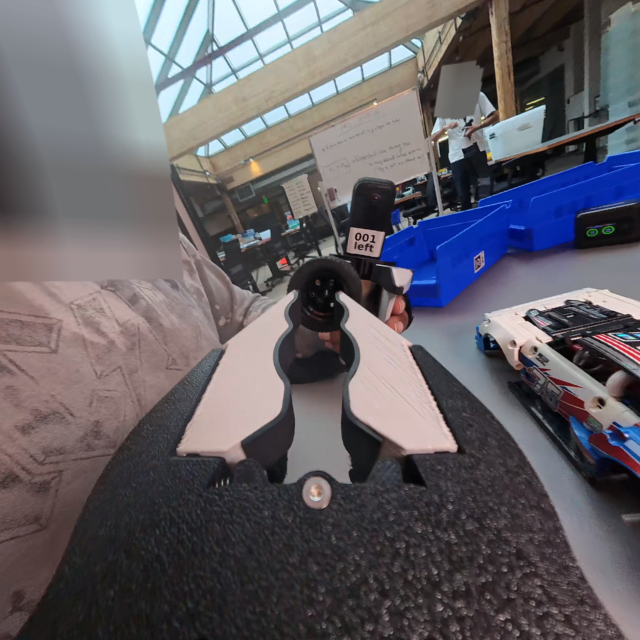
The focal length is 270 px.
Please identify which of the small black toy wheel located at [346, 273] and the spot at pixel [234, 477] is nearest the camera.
The spot at pixel [234, 477], by the look of it.
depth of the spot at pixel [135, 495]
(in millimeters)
Approximately 55 millimeters.
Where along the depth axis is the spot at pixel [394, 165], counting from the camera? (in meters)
About 2.244 meters.
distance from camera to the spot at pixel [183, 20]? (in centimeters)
Close to 426.9 centimeters.
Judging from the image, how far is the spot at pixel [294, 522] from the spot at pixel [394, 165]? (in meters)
Around 2.641 meters, point to point.
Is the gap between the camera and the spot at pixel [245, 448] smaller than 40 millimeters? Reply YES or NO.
NO
